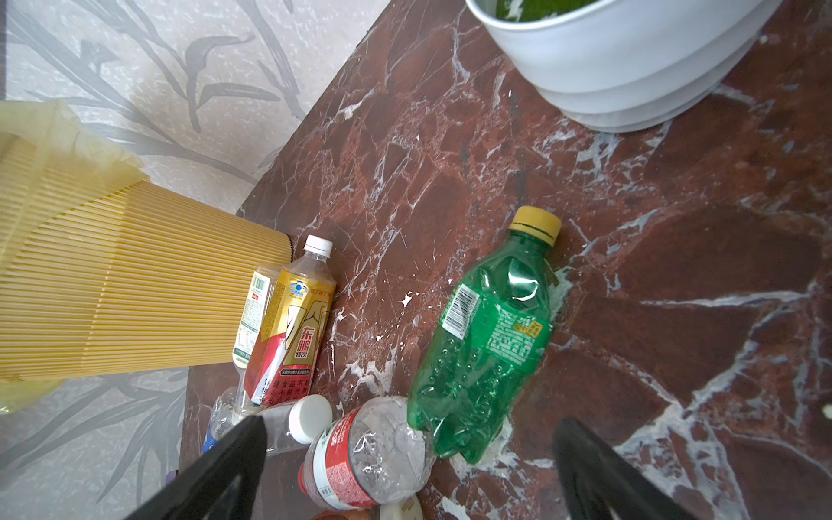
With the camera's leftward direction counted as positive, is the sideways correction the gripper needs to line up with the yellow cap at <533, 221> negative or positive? negative
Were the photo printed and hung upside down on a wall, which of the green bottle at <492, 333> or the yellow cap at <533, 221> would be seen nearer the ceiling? the green bottle
